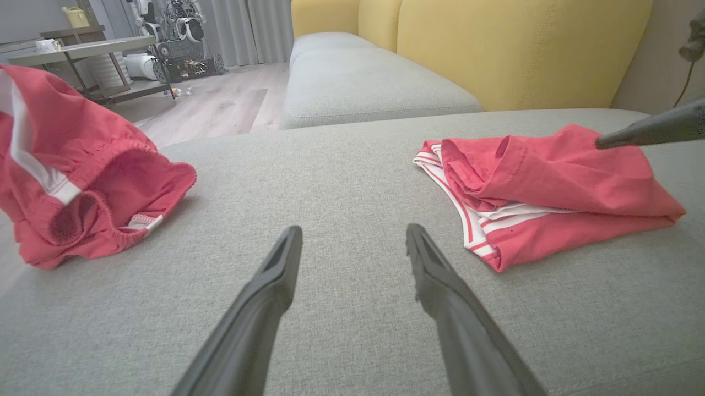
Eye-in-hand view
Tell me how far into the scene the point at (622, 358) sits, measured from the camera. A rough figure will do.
18 centimeters.

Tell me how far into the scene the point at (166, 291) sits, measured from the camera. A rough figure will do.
22 centimeters.

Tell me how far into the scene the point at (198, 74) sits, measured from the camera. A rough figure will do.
277 centimeters.

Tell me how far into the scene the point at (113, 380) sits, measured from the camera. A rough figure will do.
17 centimeters.

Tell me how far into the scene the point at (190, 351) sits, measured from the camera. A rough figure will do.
18 centimeters.

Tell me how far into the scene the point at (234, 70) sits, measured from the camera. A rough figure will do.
306 centimeters.

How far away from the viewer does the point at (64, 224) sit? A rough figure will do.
23 centimeters.

